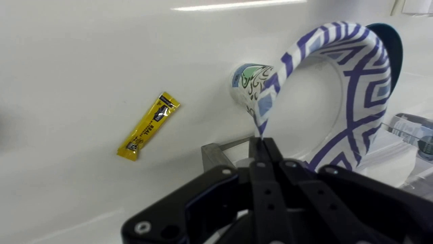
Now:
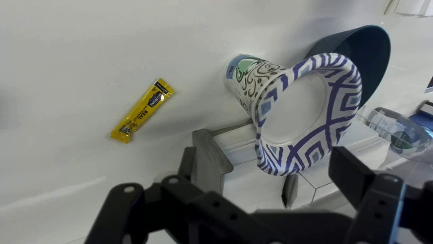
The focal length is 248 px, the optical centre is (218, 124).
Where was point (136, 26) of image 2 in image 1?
[138, 40]
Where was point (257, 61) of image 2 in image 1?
[262, 67]
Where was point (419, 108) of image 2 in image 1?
out of view
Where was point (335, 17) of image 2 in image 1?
[340, 21]
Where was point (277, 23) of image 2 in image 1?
[279, 30]
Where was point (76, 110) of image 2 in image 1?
[82, 127]
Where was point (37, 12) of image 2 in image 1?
[41, 31]
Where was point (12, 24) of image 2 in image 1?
[17, 44]
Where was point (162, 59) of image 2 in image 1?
[165, 72]
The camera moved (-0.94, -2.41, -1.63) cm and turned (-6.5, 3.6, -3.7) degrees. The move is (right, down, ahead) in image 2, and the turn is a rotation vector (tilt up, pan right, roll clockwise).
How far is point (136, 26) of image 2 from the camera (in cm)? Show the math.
Match in image 1: (138, 40)
Lens distortion: small
Without the rotation = (138, 40) rotated by (6.5, -3.6, 3.7) degrees = (123, -1)
Parallax in y = -1 - 26 = -27 px
Pixels from centre = -1 - 124 = -125 px
Depth = (focal length * move down - pixels from centre * move ahead) / parallax = (248 * (-2.41) - (-125) * (-1.63)) / (-27) = (-597.68 - 203.75) / (-27) = -801.43 / (-27) = 29.7 cm
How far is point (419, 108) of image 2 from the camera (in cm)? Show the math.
Match in image 1: out of view, so can't triangulate
Depth by eye ~ 74.3 cm
